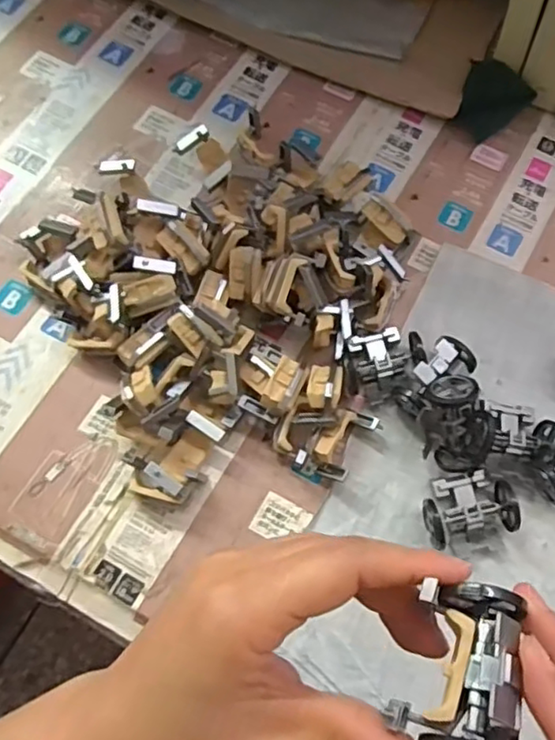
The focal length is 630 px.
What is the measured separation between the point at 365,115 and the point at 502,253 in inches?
5.54

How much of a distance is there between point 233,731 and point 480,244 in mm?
321

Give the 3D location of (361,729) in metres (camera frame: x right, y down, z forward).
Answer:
(0.025, 0.101, 0.175)

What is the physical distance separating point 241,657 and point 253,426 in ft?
0.641

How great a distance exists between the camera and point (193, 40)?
0.474 m

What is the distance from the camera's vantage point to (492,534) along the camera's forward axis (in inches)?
13.14

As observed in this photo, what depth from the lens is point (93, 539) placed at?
1.171 feet

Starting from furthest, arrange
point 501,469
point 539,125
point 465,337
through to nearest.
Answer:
point 539,125 > point 465,337 > point 501,469

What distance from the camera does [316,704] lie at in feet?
0.609

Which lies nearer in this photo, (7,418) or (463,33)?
(7,418)

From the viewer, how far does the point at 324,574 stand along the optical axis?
18.7cm

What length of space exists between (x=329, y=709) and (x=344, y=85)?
40.6 cm

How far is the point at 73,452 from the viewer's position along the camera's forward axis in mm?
375

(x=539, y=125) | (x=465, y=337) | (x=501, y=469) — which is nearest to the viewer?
(x=501, y=469)

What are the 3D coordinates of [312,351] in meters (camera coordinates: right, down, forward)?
(0.023, -0.011, 0.383)

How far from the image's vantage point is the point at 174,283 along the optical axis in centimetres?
37.1

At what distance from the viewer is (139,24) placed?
0.483 metres

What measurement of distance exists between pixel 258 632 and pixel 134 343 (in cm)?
22.5

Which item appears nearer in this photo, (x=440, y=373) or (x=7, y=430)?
(x=440, y=373)

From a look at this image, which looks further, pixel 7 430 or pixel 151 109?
pixel 151 109

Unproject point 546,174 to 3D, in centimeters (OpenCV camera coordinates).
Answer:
(18.7, -13.5, 41.4)

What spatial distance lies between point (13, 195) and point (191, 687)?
1.172ft

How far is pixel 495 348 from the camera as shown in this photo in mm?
375
